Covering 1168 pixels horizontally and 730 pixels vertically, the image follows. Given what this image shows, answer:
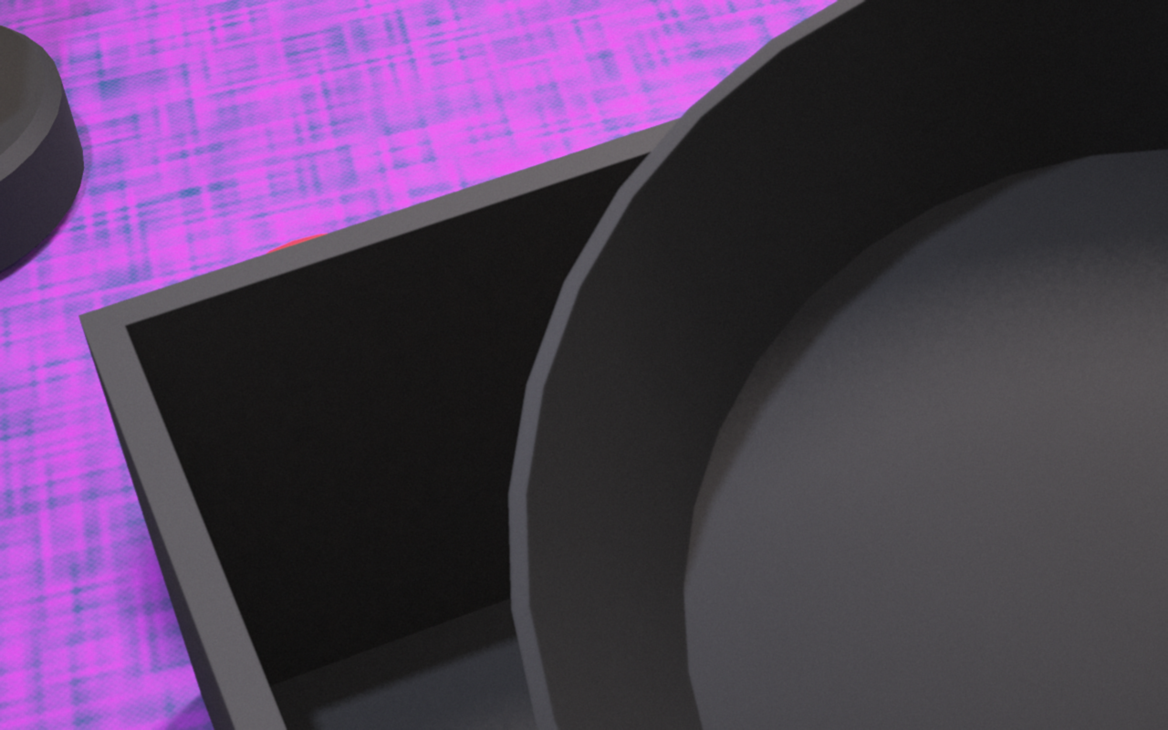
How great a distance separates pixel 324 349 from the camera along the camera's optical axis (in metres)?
0.55

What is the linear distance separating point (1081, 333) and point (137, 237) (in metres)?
0.35

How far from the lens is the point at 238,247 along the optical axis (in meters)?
0.74

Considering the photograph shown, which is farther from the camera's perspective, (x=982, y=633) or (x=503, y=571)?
(x=503, y=571)

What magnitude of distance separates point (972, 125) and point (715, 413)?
0.07m

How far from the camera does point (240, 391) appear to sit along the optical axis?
54.9 cm

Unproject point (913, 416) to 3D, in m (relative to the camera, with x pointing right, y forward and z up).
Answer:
(0.062, 0.478, -0.010)

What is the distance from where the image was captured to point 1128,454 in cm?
47.0

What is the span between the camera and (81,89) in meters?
0.81

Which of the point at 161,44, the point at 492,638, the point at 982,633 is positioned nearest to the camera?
the point at 982,633

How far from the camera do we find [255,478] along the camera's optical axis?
1.855 feet

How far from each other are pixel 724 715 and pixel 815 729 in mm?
16

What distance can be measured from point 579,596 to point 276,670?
0.18 metres

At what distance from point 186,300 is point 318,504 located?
68mm

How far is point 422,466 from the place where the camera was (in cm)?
58.2

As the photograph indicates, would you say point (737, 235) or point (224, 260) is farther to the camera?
point (224, 260)

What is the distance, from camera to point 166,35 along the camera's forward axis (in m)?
0.82

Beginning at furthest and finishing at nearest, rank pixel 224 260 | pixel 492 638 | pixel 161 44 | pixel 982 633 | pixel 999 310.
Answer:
1. pixel 161 44
2. pixel 224 260
3. pixel 492 638
4. pixel 999 310
5. pixel 982 633

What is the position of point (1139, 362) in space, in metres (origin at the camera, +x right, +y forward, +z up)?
(0.104, 0.479, 0.000)

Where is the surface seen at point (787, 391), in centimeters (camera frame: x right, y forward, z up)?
(3.8, 48.3, -0.5)

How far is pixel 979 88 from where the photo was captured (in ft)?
1.60

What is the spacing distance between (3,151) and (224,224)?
66mm

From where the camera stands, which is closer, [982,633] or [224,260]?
[982,633]
